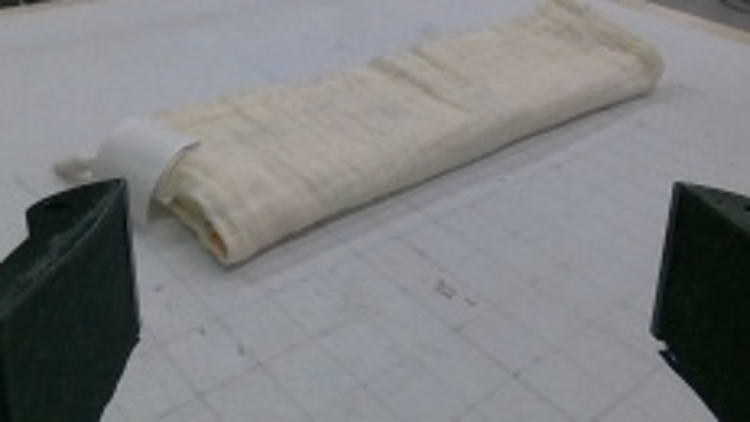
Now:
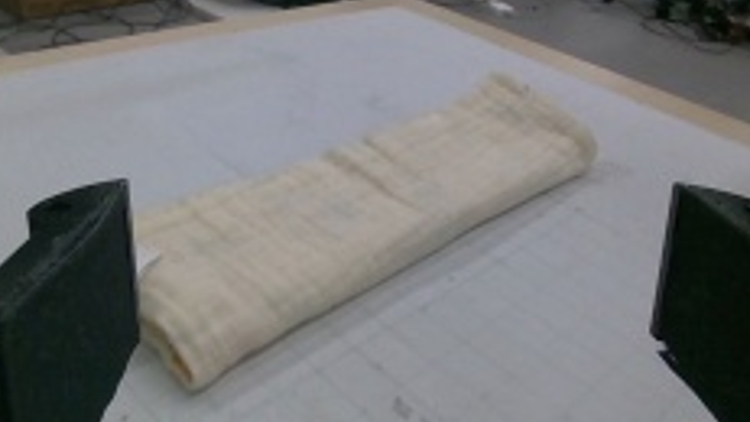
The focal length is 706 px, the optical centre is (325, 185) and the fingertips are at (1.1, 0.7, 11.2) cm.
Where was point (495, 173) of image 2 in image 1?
[551, 83]
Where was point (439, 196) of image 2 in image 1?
[491, 100]
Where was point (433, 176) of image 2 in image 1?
[485, 83]
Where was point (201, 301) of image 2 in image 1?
[239, 181]
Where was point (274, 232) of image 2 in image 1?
[316, 126]
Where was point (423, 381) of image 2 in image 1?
[469, 267]
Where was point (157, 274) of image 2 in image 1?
[195, 157]
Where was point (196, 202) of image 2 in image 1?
[238, 100]
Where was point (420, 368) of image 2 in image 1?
[466, 256]
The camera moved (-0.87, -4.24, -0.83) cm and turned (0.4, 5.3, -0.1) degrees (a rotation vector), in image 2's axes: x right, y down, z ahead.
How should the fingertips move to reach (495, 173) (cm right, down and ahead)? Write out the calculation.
Same point in image 1: (551, 83)
Lens distortion: small
With the camera's turn undone = (551, 83) rotated by (-0.4, -5.3, 0.1) degrees = (481, 91)
Disparity in y = 91 − 173 = -82 px
Pixels from centre = 91 − 185 = -94 px
Depth = (focal length × move down − pixels from centre × move ahead) ÷ disparity = (706 × (-4.24) − (-94) × (-0.83)) ÷ (-82) = (-2993.44 − 78.02) ÷ (-82) = -3071.46 ÷ (-82) = 37.5 cm
Right of the camera = (x − centre x) × depth ÷ focal length = (495 − 325) × 37.5 ÷ 706 = 9.0 cm
Down from the camera = (y − centre y) × depth ÷ focal length = (173 − 185) × 37.5 ÷ 706 = -0.6 cm
From the fingertips = (right, down, depth) − fingertips = (9.0, -0.6, 37.5) − (1.1, 0.7, 11.2) = (7.9, -1.3, 26.3) cm
If I closed now, would that point be between the fingertips? no
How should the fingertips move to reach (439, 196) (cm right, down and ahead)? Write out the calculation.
Same point in image 1: (491, 100)
Lens distortion: small
With the camera's turn undone = (491, 100) rotated by (-0.4, -5.3, 0.1) degrees = (423, 107)
Disparity in y = 107 − 196 = -89 px
Pixels from centre = 107 − 185 = -78 px
Depth = (focal length × move down − pixels from centre × move ahead) ÷ disparity = (706 × (-4.24) − (-78) × (-0.83)) ÷ (-89) = (-2993.44 − 64.74) ÷ (-89) = -3058.18 ÷ (-89) = 34.4 cm
Right of the camera = (x − centre x) × depth ÷ focal length = (439 − 325) × 34.4 ÷ 706 = 5.6 cm
Down from the camera = (y − centre y) × depth ÷ focal length = (196 − 185) × 34.4 ÷ 706 = 0.5 cm
From the fingertips = (right, down, depth) − fingertips = (5.6, 0.5, 34.4) − (1.1, 0.7, 11.2) = (4.5, -0.2, 23.2) cm
If I closed now, would that point be between the fingertips? no
